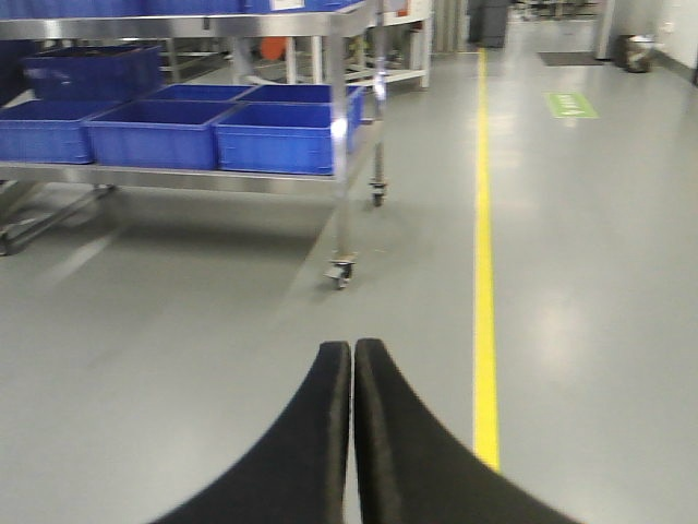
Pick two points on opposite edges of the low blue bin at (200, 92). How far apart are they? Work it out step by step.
True span ≈ 39.9 cm
Edge pixels: (155, 91), (244, 93)
Apparent span = √((244 - 155)² + (93 - 91)²) = 89 px
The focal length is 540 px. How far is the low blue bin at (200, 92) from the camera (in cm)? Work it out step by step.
Distance = focal length × true span / apparent span = 540 × 39.9 / 89 = 242.1 cm
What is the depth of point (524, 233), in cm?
229.2
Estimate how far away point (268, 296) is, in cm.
191.8
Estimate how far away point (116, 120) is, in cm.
213.2
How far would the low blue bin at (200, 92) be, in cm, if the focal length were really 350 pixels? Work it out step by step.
Distance = focal length × true span / apparent span = 350 × 39.9 / 89 = 156.9 cm
